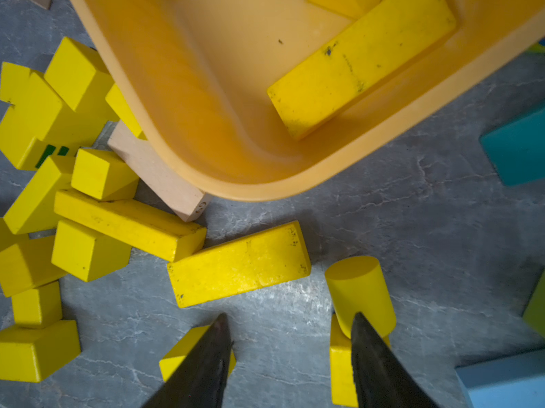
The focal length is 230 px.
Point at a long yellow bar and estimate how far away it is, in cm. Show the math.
Position in the image: (137, 223)
Opposite edges: (58, 191), (199, 249)
Size in the image = sqrt((199 - 58)**2 + (249 - 191)**2) = 152 px
True size ~ 9.2 cm
Distance from the camera = focal length * true size / size in the image = 230 * 9.2 / 152 = 13.9 cm
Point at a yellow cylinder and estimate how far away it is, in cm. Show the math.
Position in the image: (355, 277)
Opposite edges: (334, 307), (388, 290)
Size in the image = sqrt((388 - 334)**2 + (307 - 290)**2) = 57 px
True size ~ 2.8 cm
Distance from the camera = focal length * true size / size in the image = 230 * 2.8 / 57 = 11.3 cm
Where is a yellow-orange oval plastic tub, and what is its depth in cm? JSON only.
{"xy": [196, 56], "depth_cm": 14.5}
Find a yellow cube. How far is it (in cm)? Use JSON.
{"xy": [23, 354], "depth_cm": 16.3}
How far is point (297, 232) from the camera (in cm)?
13.0
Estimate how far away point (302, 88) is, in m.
0.119
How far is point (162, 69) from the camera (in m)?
0.112
